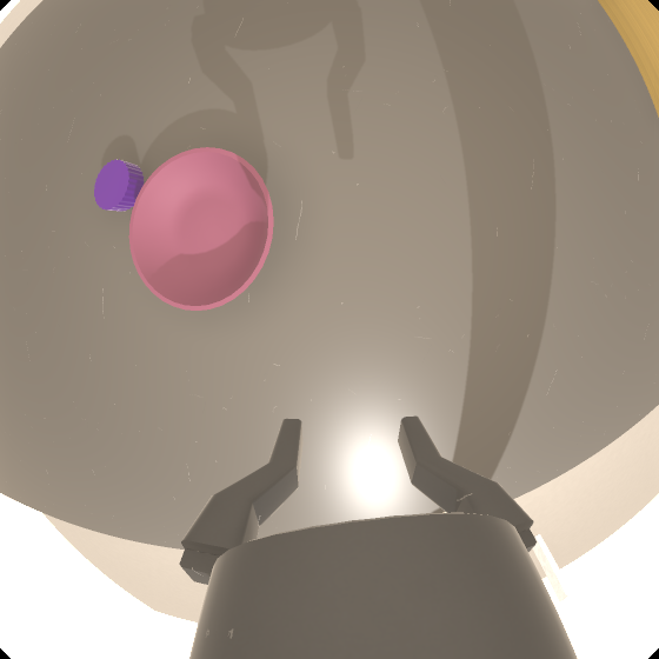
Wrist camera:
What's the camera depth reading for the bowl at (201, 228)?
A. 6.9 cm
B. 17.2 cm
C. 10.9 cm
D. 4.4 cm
B.
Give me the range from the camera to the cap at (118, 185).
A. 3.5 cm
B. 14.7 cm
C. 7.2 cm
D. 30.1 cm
B.
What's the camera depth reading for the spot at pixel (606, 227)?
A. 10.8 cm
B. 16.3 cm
B.
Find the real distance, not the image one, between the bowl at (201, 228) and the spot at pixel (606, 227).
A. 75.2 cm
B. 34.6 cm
B.
